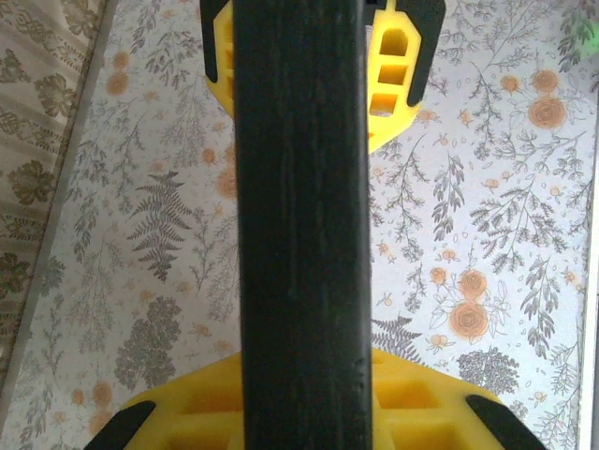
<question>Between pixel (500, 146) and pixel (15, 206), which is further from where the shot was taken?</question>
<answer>Pixel (15, 206)</answer>
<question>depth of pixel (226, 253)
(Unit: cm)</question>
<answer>48.3 centimeters</answer>
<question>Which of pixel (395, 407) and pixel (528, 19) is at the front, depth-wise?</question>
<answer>Pixel (395, 407)</answer>
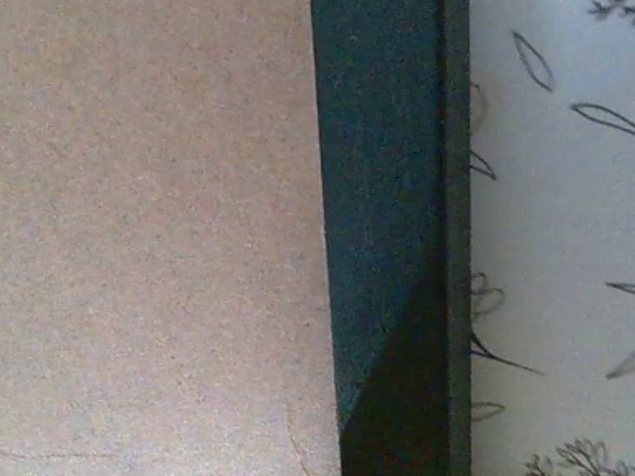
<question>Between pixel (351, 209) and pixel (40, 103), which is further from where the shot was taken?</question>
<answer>Pixel (40, 103)</answer>
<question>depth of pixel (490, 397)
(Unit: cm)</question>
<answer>9.0 centimeters</answer>
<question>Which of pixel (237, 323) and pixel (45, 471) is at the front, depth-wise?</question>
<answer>Pixel (237, 323)</answer>
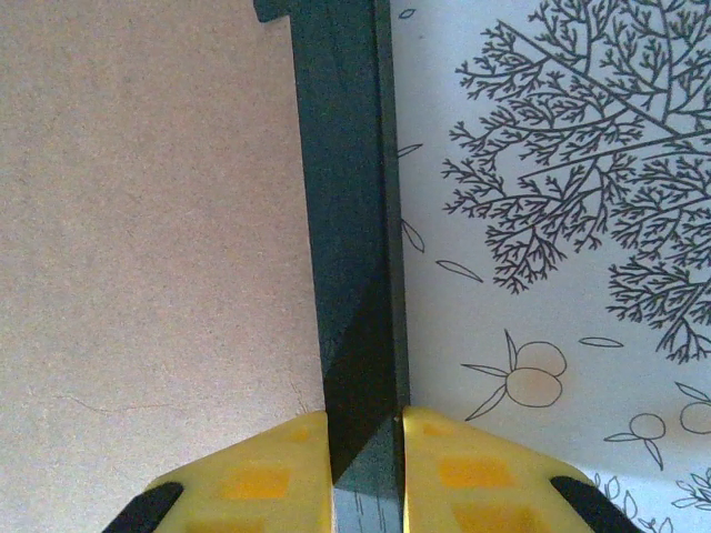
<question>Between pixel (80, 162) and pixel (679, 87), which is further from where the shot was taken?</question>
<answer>Pixel (80, 162)</answer>
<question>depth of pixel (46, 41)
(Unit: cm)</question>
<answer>10.5 centimeters</answer>
